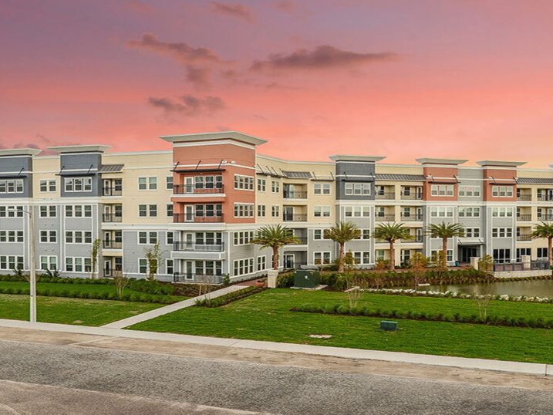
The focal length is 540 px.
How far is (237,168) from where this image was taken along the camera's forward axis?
49.3 m

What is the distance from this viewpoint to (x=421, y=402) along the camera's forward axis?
17.5m

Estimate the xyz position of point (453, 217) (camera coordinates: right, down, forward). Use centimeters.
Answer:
(2153, 127, 6628)

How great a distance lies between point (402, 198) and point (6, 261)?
45468 mm

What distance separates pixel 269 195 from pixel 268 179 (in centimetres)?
173

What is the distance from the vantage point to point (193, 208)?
49975mm

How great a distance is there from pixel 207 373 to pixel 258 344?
487cm

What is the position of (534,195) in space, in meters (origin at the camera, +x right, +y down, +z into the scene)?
(33.70, -1.56, 71.34)

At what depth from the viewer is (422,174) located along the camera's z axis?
65.7 m

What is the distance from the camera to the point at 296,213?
61.9m

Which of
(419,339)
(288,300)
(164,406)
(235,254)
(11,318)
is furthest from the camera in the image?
(235,254)

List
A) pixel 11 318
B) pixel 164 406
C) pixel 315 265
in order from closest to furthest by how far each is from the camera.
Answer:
pixel 164 406, pixel 11 318, pixel 315 265

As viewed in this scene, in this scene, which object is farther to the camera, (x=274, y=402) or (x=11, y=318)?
(x=11, y=318)

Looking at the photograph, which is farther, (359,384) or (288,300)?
(288,300)

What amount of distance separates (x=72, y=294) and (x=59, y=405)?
25459mm

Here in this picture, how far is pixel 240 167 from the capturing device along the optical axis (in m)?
49.6

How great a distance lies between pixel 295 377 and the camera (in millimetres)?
20130

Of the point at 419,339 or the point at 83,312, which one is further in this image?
the point at 83,312

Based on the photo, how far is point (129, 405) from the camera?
1736 cm

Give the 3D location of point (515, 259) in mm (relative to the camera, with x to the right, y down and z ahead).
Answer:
(29893, 6512, 68155)

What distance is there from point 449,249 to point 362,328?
40.8m

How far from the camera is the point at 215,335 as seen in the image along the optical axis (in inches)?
1068

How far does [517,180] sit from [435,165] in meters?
11.7
